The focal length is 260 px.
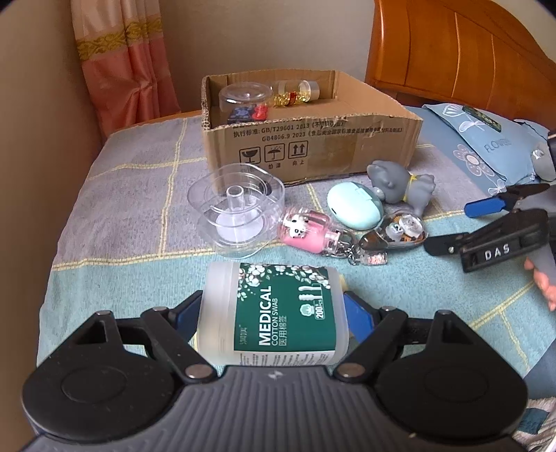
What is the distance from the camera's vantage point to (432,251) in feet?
0.690

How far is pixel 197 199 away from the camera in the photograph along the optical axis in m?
0.233

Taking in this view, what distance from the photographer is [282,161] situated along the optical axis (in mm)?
253

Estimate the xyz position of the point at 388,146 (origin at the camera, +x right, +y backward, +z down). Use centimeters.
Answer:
(13.2, -27.1, -10.1)

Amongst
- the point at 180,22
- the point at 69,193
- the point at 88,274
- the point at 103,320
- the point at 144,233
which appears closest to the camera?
the point at 103,320

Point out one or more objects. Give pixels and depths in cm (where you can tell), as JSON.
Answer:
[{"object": "swab jar", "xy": [275, 313], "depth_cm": 12.6}, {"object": "headboard", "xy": [452, 52], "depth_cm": 61.9}, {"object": "clear cup", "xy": [245, 99]}]

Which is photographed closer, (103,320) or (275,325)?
(103,320)

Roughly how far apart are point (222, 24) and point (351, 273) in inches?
35.99

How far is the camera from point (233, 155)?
0.763 ft

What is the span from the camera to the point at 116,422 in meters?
0.036

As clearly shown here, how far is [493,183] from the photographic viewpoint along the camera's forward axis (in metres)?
0.498

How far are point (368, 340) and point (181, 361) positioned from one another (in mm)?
57

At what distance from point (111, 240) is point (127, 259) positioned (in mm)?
34

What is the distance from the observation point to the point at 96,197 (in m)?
0.259

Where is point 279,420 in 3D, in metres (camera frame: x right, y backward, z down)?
(0.001, -0.043, 0.039)

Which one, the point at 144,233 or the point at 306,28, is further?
the point at 306,28

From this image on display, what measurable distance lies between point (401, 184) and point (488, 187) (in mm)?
485

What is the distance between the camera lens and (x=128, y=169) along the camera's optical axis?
0.971 feet
